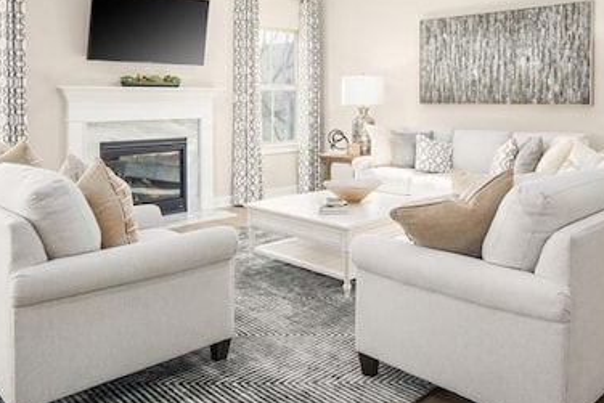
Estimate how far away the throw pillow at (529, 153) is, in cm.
495.7
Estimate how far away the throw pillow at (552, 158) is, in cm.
457.4
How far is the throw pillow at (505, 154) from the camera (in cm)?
516.4
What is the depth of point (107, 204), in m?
2.508
